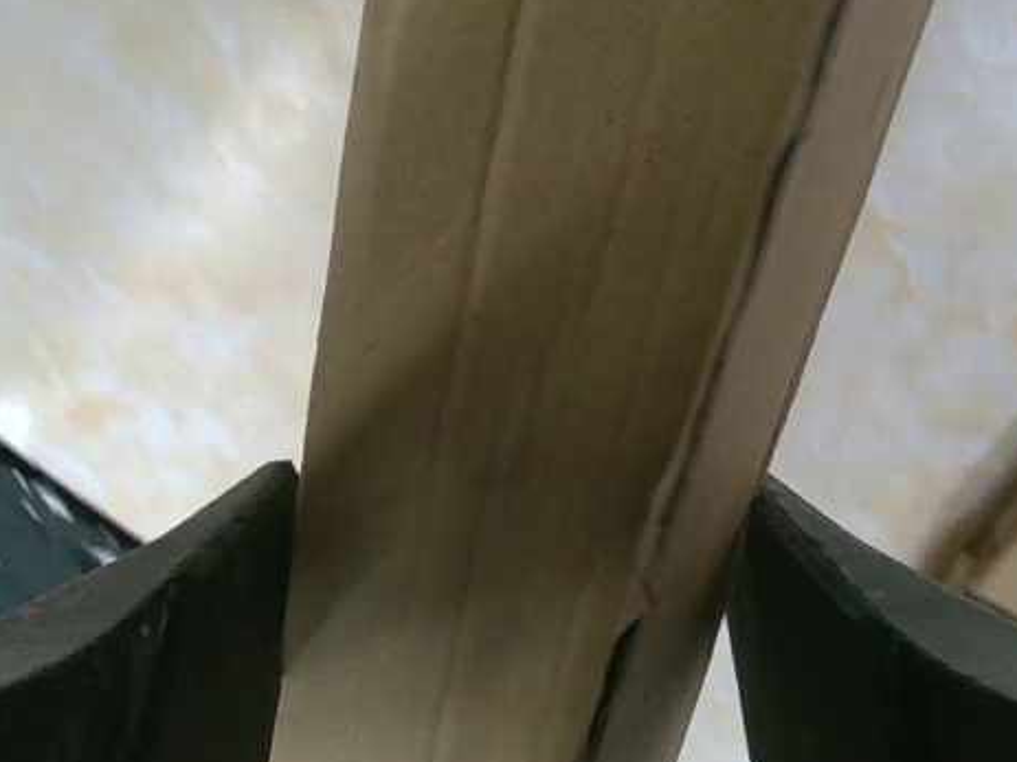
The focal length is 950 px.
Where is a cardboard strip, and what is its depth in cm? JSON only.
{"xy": [605, 183], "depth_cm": 10.1}
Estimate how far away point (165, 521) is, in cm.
33.6
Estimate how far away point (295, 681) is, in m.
0.131
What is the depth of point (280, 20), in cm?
27.1
